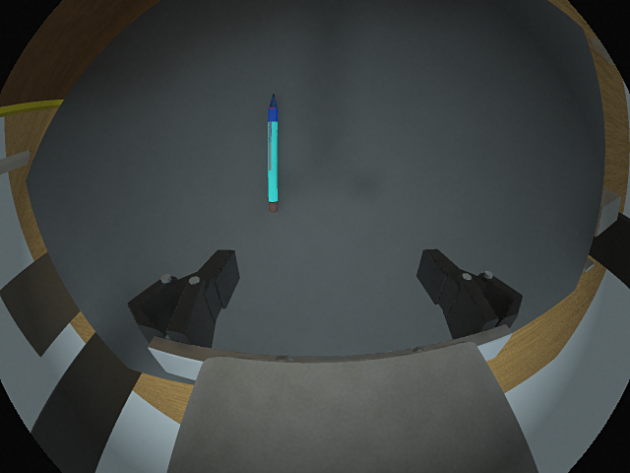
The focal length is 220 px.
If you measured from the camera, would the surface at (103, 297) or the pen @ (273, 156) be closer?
pen @ (273, 156)
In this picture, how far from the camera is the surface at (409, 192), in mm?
186
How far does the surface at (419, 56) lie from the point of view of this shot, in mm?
131
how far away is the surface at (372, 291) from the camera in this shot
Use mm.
234
